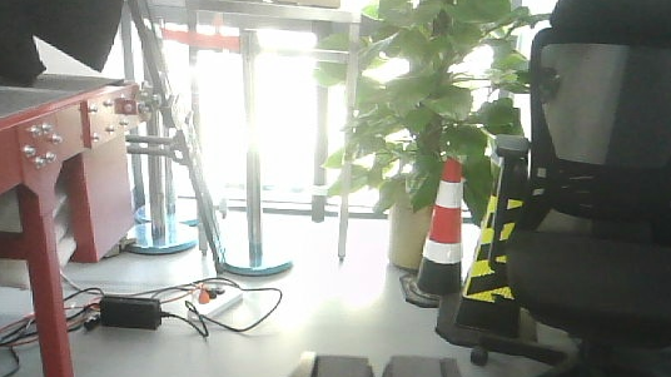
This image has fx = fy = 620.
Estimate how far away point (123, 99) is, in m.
1.35
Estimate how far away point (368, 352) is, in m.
1.83
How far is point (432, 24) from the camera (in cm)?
202.2
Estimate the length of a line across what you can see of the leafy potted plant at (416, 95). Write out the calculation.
Physical size ~ 58.9 cm
Edges: (358, 81), (518, 120)
Size in the image = sqrt((518 - 358)**2 + (120 - 81)**2) = 165 px
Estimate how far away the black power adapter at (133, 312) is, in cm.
186.0
